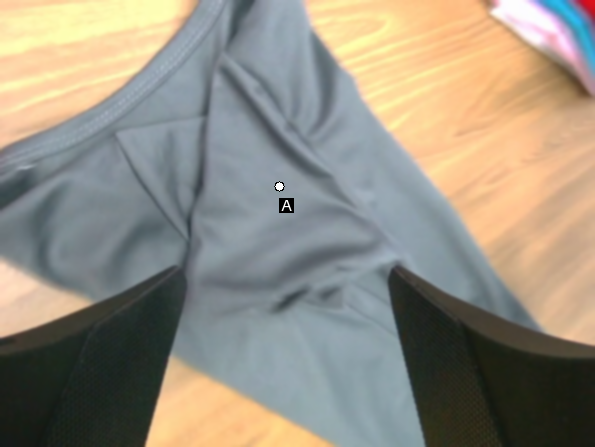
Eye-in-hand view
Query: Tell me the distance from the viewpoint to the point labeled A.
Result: 25.0 centimetres
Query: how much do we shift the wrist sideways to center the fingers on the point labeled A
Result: left by 0.8 centimetres
